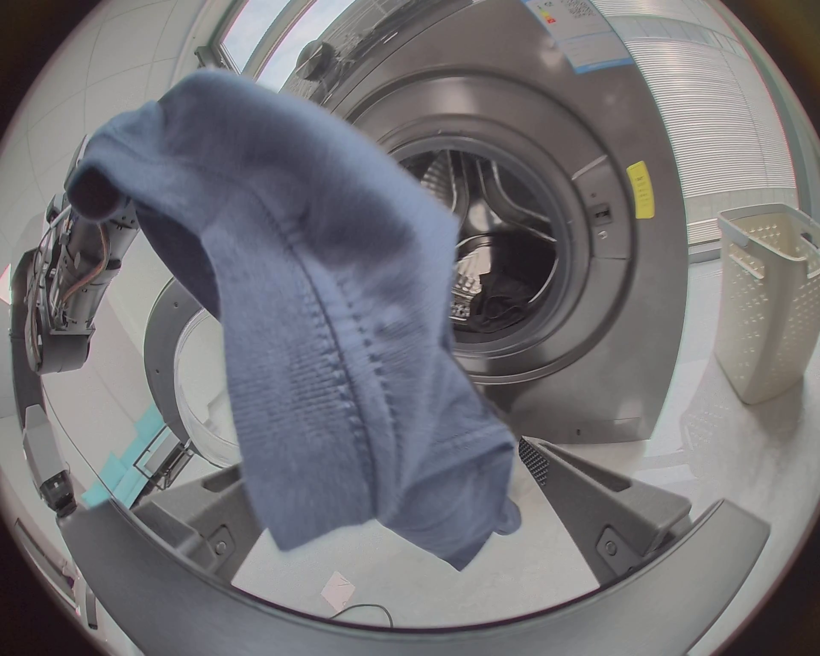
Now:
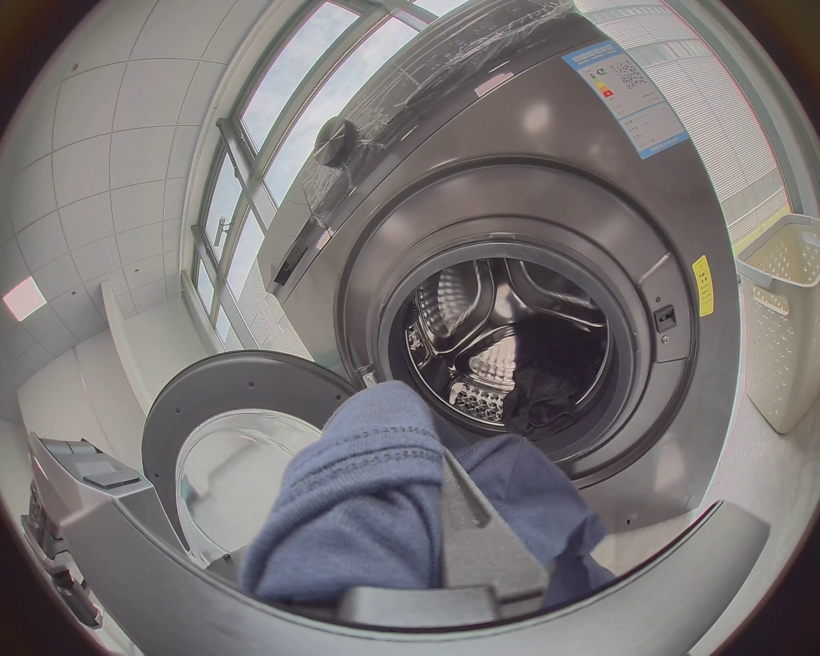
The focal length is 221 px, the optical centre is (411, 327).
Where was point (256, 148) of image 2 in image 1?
[238, 69]
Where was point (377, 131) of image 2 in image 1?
[349, 50]
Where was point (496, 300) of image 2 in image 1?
[472, 211]
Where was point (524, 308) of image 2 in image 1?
[499, 223]
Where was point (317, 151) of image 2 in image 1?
[298, 68]
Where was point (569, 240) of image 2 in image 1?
[509, 136]
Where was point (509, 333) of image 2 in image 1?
[482, 244]
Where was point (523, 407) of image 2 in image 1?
[484, 306]
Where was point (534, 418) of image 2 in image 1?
[492, 313]
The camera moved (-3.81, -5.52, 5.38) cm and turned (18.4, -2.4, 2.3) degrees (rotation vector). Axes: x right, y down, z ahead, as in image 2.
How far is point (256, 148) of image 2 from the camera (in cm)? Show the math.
In image 1: (238, 69)
Lens distortion: too large to triangulate
Depth ≈ 116.2 cm
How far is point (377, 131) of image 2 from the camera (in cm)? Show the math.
In image 1: (349, 50)
Lens distortion: too large to triangulate
Depth ≈ 17.2 cm
